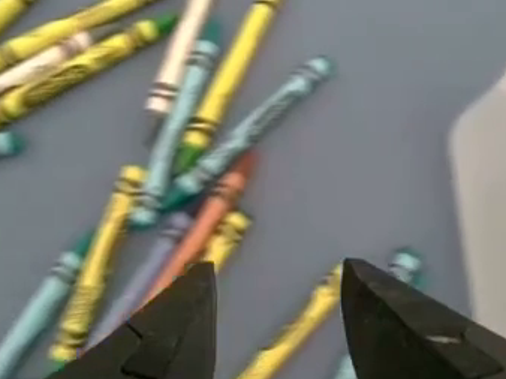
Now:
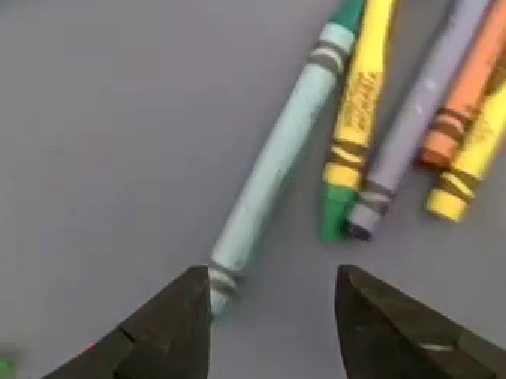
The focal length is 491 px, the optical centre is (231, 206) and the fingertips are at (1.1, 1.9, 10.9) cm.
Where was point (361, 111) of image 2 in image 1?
[79, 311]
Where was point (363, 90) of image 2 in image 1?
[82, 297]
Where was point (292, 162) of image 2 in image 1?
[30, 338]
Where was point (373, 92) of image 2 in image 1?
[90, 299]
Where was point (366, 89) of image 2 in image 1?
[84, 297]
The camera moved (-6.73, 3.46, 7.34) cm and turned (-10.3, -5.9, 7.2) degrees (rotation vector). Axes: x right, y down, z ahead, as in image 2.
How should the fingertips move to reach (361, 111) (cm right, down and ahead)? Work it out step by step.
Match in image 1: (79, 311)
Lens distortion: small
Without the rotation = (79, 311) rotated by (10.3, 5.9, -7.2) degrees = (144, 234)
Disparity in x = 144 - 361 = -217 px
Pixels from centre = 144 - 231 = -87 px
Depth = (focal length × move right - pixels from centre × move ahead) / disparity = (491 × (-6.73) - (-87) × 7.34) / (-217) = (-3304.43 - (-638.58)) / (-217) = -2665.85 / (-217) = 12.3 cm
Right of the camera = (x - centre x) × depth / focal length = (361 - 231) × 12.3 / 491 = 3.3 cm
Down from the camera = (y - centre y) × depth / focal length = (111 - 206) × 12.3 / 491 = -2.4 cm
From the fingertips = (right, down, depth) - fingertips = (3.3, -2.4, 12.3) - (1.1, 1.9, 10.9) = (2.2, -4.3, 1.4) cm
If I closed now, would that point be between the fingertips? no
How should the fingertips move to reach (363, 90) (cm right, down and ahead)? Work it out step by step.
Match in image 1: (82, 297)
Lens distortion: small
Without the rotation = (82, 297) rotated by (10.3, 5.9, -7.2) degrees = (145, 221)
Disparity in x = 145 - 363 = -218 px
Pixels from centre = 145 - 231 = -86 px
Depth = (focal length × move right - pixels from centre × move ahead) / disparity = (491 × (-6.73) - (-86) × 7.34) / (-218) = (-3304.43 - (-631.24)) / (-218) = -2673.19 / (-218) = 12.3 cm
Right of the camera = (x - centre x) × depth / focal length = (363 - 231) × 12.3 / 491 = 3.3 cm
Down from the camera = (y - centre y) × depth / focal length = (90 - 206) × 12.3 / 491 = -2.9 cm
From the fingertips = (right, down, depth) - fingertips = (3.3, -2.9, 12.3) - (1.1, 1.9, 10.9) = (2.2, -4.8, 1.4) cm
If I closed now, would that point be between the fingertips? no
